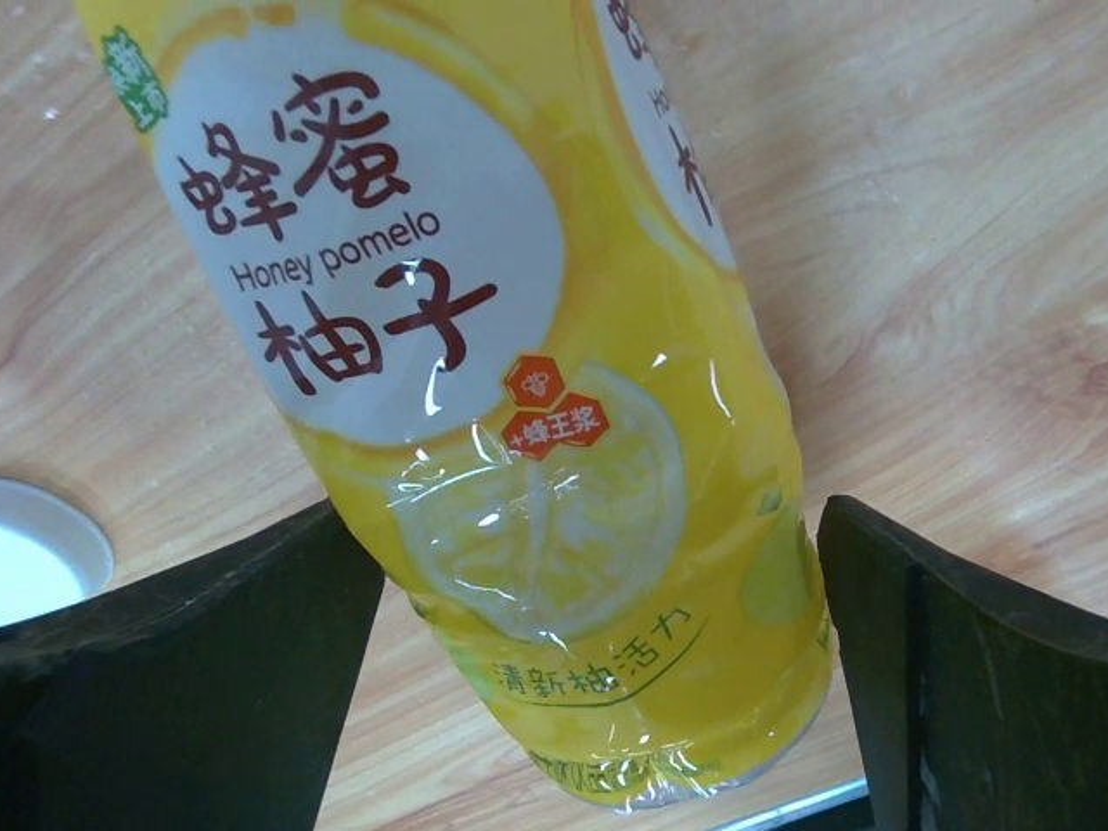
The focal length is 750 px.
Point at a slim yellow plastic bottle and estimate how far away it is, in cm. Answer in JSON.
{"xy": [421, 154], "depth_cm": 8.0}
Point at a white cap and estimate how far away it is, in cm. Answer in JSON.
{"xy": [9, 554], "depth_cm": 16.5}
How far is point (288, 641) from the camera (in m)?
0.105
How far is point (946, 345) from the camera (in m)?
0.154
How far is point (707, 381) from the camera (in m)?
0.099
